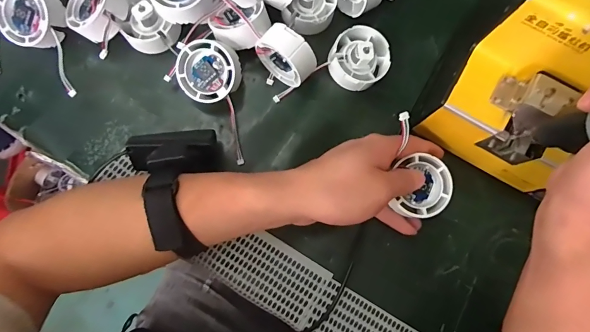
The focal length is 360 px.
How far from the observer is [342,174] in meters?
0.256

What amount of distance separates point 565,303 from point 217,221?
0.726ft

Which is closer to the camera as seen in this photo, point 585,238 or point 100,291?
point 585,238

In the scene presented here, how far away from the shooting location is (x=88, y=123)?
13.40 inches

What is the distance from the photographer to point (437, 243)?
0.338 metres

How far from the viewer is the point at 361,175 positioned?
25.7 centimetres

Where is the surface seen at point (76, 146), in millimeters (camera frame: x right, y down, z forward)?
(-204, -19, 338)

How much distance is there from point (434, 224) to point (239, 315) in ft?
0.975

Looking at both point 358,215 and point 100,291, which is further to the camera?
point 100,291

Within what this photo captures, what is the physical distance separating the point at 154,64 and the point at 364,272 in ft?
0.927

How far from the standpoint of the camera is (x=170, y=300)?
0.494 metres

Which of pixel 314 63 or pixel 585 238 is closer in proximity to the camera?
pixel 585 238

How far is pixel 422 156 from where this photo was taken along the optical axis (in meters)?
0.308

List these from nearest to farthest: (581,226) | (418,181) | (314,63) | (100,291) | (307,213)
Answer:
(581,226)
(307,213)
(418,181)
(314,63)
(100,291)

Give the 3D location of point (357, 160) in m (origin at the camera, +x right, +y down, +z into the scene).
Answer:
(0.045, -0.004, 0.261)

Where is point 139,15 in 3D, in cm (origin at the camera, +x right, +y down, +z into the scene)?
(-14.3, -13.8, 33.3)

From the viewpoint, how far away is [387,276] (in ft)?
1.076

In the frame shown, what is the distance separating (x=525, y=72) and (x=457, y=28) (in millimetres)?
124

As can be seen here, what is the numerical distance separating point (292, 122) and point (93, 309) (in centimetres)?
98.4

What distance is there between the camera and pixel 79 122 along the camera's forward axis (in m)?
0.340

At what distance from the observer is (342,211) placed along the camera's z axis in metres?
0.254

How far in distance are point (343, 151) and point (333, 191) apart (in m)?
0.033

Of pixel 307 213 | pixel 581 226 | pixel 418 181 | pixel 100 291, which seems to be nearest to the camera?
pixel 581 226
